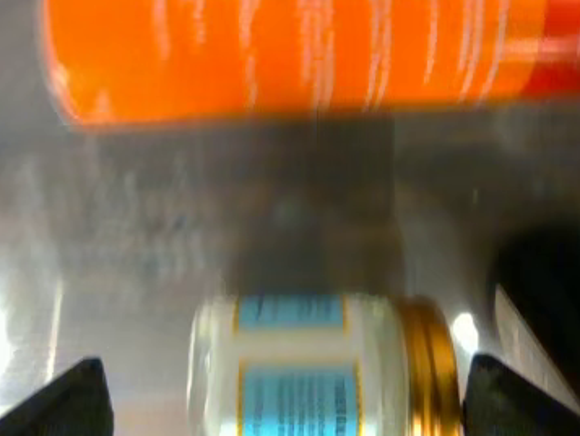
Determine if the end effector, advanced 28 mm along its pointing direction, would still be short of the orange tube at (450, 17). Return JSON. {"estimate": false}
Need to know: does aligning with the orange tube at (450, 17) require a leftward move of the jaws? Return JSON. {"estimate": false}
